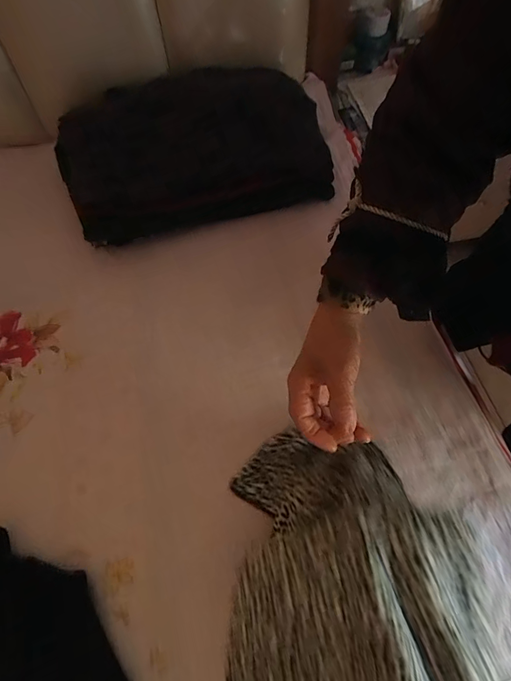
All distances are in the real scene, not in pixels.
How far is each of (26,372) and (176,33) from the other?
32.11 inches

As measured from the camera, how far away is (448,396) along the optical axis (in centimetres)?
53.6

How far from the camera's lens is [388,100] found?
320 mm

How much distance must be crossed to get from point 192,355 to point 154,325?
0.081 m

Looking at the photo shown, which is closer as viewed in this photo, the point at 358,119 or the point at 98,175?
the point at 98,175

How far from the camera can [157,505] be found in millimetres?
478

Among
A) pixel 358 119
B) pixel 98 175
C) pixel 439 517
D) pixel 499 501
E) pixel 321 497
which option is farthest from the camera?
pixel 358 119

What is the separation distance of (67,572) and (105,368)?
0.248 meters

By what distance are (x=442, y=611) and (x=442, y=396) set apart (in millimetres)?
310

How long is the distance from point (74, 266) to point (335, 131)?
596 mm

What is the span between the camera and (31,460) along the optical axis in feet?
1.630

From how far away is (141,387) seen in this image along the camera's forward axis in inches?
20.69

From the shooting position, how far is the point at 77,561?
0.450m

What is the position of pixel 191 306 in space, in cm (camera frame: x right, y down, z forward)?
(-10.5, -5.8, 59.3)

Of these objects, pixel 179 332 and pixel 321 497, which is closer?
pixel 321 497

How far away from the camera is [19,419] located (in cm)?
52.5

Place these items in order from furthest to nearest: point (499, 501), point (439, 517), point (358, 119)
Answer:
point (358, 119), point (499, 501), point (439, 517)

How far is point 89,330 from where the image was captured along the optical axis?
58.3cm

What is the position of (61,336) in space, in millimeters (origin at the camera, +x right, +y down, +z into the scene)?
(-311, -9, 578)

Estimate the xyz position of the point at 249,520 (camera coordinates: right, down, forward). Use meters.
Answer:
(-0.008, 0.217, 0.471)

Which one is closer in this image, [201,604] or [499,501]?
[201,604]

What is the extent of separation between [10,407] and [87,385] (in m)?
0.118

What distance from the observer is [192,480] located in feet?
1.607
